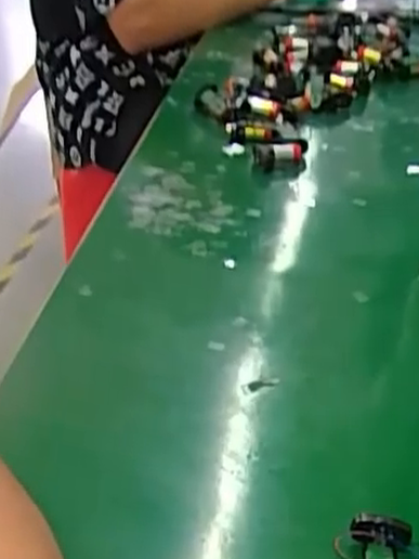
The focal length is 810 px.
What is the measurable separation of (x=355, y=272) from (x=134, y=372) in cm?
21.9

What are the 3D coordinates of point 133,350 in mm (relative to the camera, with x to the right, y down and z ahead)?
(-53, 50, 572)

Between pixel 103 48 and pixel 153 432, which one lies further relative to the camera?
pixel 103 48

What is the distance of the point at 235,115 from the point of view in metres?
0.87

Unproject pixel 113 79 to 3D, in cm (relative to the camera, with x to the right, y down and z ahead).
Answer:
(-14.4, -30.0, 126.9)

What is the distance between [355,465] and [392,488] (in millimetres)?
27

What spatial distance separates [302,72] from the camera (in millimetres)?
1015

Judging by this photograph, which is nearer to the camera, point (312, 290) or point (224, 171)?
point (312, 290)

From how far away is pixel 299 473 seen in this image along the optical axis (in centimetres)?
47.7

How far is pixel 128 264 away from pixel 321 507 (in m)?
0.29

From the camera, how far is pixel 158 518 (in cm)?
43.9

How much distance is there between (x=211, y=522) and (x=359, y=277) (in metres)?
0.28

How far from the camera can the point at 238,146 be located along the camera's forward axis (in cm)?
84.9

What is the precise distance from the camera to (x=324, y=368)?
567 millimetres

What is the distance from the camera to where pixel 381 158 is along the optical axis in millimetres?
834

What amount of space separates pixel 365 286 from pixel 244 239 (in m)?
0.12

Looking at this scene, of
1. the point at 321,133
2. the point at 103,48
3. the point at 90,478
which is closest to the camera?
the point at 90,478

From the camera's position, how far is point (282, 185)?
797 millimetres

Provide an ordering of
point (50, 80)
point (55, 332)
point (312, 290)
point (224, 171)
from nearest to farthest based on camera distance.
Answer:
point (55, 332) → point (312, 290) → point (224, 171) → point (50, 80)

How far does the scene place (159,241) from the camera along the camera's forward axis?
0.70 meters

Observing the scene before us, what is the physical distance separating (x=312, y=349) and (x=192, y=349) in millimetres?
88

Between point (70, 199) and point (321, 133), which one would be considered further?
point (70, 199)

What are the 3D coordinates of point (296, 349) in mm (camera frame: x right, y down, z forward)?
(63, 51, 581)
